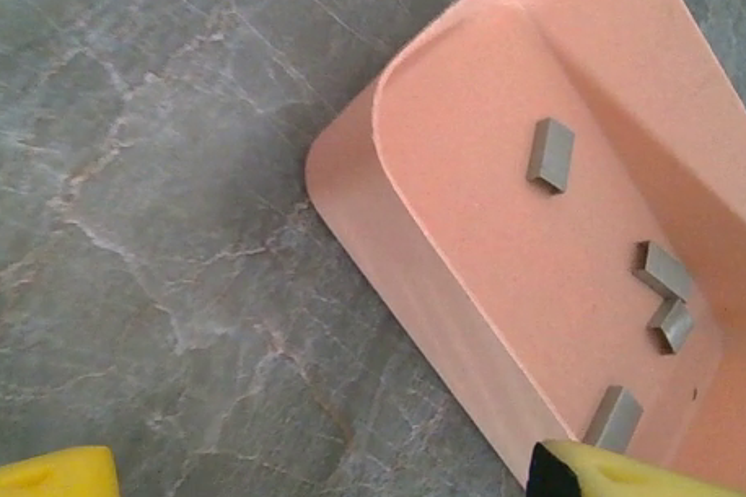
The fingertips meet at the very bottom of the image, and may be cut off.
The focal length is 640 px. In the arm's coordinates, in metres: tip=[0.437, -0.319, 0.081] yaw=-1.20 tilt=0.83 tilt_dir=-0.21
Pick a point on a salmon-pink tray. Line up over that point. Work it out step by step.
Salmon-pink tray: at (453, 320)
Spot straight below the gripper: (184, 440)
Error right in the picture ~ 0.052 m
Error up in the picture ~ 0.027 m
Picture right, in the arm's axes = (cos(yaw), sin(yaw)) = (cos(-1.20), sin(-1.20)) = (0.362, -0.932)
Picture up, in the arm's axes = (-sin(yaw), cos(yaw)) = (0.932, 0.362)
Move = error right * picture right + error up * picture up = 0.052 * (0.362, -0.932) + 0.027 * (0.932, 0.362) = (0.044, -0.039) m
New position = tip + move = (0.437, -0.319) + (0.044, -0.039) = (0.481, -0.358) m
Length of the move = sqrt(0.044**2 + (-0.039)**2) = 0.059 m
Lined up before the move (within 0.02 m)? 0.059 >= 0.02, so no
